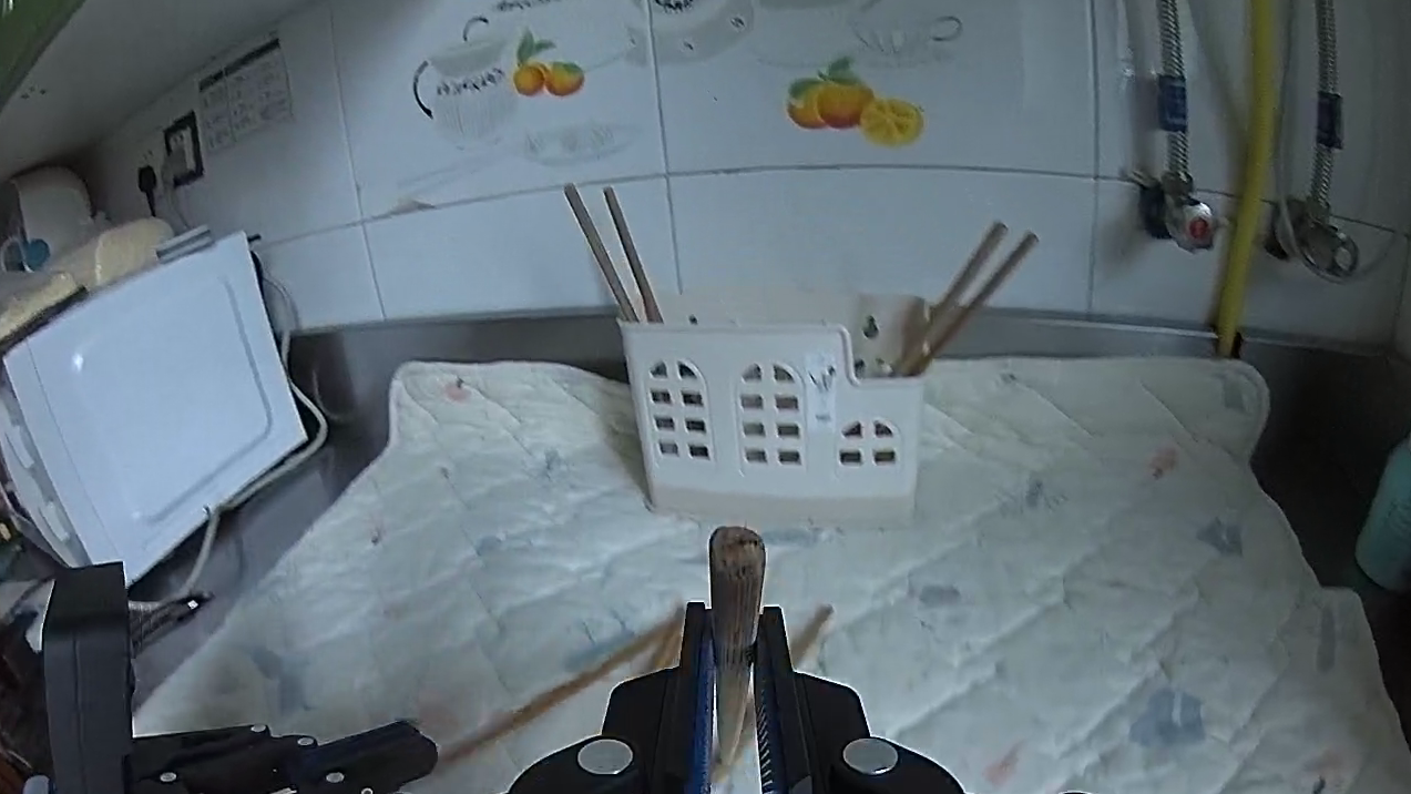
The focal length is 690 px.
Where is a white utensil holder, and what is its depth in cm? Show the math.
Location: (772, 408)
Endpoints: (635, 407), (922, 407)
Span in the image = 922 − 635 = 287 px
Physical span ≈ 18.8 cm
Depth = focal length × physical span / span in the image = 690 × 18.8 / 287 = 45.2 cm
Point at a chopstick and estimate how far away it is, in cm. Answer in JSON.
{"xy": [581, 213], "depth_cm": 53.1}
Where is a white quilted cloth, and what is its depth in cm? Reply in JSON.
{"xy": [1098, 609], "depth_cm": 35.3}
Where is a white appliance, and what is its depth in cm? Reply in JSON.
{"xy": [144, 404], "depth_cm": 44.9}
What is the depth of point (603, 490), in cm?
52.3
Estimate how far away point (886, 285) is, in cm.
51.1
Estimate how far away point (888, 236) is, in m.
0.491
